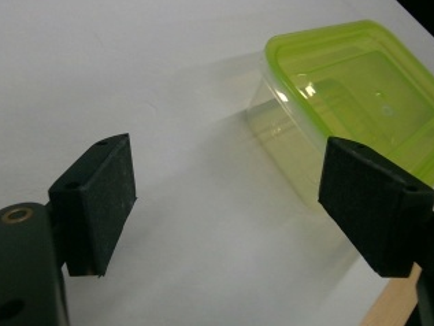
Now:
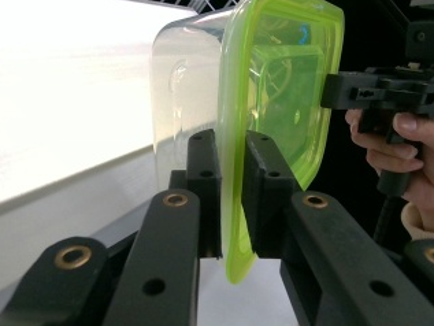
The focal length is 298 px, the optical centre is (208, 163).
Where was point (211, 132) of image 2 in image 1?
moved
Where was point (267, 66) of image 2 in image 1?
moved
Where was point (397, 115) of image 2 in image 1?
out of view
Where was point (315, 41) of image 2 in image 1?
moved
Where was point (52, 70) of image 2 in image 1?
out of view
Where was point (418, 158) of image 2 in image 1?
out of view
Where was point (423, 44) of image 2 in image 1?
out of view
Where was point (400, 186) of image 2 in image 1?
out of view
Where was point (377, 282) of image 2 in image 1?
on the gripper
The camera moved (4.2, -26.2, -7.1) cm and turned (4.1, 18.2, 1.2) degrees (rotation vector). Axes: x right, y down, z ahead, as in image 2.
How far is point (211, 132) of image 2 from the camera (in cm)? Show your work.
Same point in image 1: it moved, so can't triangulate
Depth by eye ≈ 12.0 cm
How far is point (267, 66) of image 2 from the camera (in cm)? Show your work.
Same point in image 1: it moved, so can't triangulate
Depth by eye ≈ 18.8 cm
